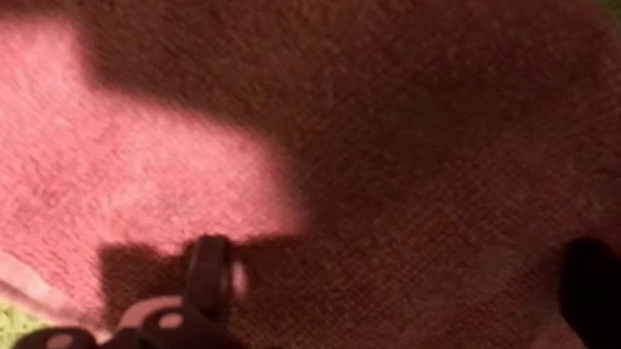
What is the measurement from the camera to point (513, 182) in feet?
0.477

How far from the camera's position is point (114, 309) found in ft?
0.529

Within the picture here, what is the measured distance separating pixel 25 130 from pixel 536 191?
0.388 feet

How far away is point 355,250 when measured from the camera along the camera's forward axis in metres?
0.152

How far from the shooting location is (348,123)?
13.9 cm

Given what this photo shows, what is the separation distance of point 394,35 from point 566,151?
48 millimetres

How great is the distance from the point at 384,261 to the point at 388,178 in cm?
2.2

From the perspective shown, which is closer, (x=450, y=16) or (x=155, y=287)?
(x=450, y=16)

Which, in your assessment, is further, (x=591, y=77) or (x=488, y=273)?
(x=488, y=273)

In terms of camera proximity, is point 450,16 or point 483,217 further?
point 483,217

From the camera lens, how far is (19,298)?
162 millimetres

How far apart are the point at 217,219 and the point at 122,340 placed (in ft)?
0.140

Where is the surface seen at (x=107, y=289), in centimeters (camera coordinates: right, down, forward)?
(-5.3, 3.0, 15.8)

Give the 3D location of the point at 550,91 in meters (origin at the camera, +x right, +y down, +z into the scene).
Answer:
(0.051, -0.018, 0.136)

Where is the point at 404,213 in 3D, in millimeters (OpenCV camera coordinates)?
(22, 9, 148)

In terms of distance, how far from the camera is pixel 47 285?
6.21 inches

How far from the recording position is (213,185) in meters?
0.146

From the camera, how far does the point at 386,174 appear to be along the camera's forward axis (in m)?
0.144

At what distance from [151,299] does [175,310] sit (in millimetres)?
47

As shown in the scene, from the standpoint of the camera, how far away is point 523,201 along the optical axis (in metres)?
0.147
